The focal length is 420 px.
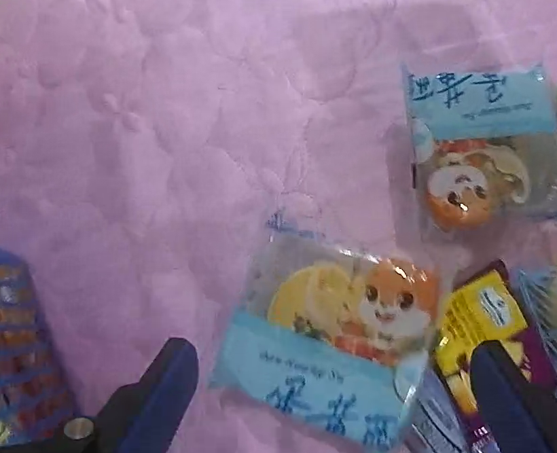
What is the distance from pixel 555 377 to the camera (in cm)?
14.9

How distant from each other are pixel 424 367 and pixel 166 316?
0.115 meters

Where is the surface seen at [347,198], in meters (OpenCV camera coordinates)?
(0.030, -0.012, 0.182)

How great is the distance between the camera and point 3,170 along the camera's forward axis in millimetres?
200

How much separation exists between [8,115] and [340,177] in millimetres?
196

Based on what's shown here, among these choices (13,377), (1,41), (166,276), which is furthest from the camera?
(1,41)

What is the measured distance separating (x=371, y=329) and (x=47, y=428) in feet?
0.484

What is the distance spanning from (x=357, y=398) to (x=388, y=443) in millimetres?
23

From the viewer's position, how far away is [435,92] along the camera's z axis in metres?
0.147

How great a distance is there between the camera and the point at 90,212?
0.629 feet

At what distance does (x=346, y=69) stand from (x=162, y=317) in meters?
0.145

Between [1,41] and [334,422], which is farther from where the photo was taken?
[1,41]

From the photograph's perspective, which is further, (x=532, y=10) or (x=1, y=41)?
(x=1, y=41)

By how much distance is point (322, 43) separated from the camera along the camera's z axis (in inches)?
7.54

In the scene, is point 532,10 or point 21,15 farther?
point 21,15

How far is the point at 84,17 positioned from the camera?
206mm

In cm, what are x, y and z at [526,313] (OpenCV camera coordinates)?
(10.7, 3.8, 15.5)

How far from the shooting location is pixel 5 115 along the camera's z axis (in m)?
0.204

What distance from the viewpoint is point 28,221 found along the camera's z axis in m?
0.195

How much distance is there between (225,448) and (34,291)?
12.4 cm

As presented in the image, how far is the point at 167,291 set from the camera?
0.604 ft

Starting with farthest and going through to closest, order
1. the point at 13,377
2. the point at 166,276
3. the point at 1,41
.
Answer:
the point at 1,41 > the point at 166,276 > the point at 13,377

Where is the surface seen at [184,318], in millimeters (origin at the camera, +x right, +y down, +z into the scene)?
(-43, 41, 182)
